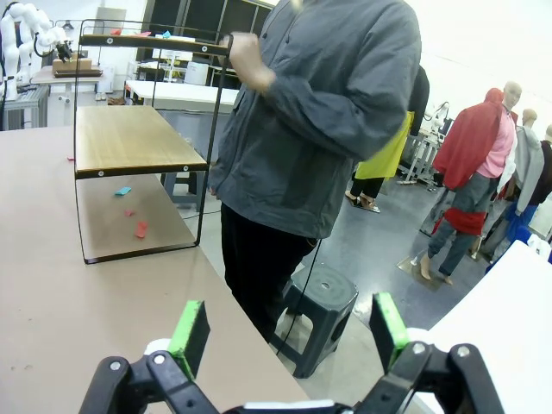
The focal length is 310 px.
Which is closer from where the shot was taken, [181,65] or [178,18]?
[181,65]

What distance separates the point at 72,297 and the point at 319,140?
0.486 m

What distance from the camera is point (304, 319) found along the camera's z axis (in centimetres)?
148.6

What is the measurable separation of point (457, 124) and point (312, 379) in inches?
75.43

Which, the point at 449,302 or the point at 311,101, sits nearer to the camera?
the point at 311,101

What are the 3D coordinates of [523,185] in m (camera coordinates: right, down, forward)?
(2.349, -0.293, 2.279)

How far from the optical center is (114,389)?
0.076 meters

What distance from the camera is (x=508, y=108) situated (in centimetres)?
170.4

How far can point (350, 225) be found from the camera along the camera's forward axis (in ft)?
8.995

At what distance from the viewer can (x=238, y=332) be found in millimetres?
411

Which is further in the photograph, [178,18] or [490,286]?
[178,18]

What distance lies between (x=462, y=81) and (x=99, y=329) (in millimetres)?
6131

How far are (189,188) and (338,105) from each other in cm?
206.5

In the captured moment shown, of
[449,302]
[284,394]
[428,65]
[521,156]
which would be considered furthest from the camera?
[428,65]

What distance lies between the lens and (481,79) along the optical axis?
4.272 m

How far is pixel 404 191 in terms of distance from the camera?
13.404 ft

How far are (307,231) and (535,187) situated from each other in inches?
120.67

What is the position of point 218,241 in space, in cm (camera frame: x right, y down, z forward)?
(-38.1, 17.3, 202.2)

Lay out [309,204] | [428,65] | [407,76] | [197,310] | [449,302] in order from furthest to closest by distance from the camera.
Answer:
[428,65] > [449,302] > [309,204] > [407,76] > [197,310]

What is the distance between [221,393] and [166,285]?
19.5 centimetres

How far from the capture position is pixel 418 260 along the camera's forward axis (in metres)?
2.416

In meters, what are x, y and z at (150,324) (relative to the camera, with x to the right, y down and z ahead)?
(-0.170, 0.147, 0.378)

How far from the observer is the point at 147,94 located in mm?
1660
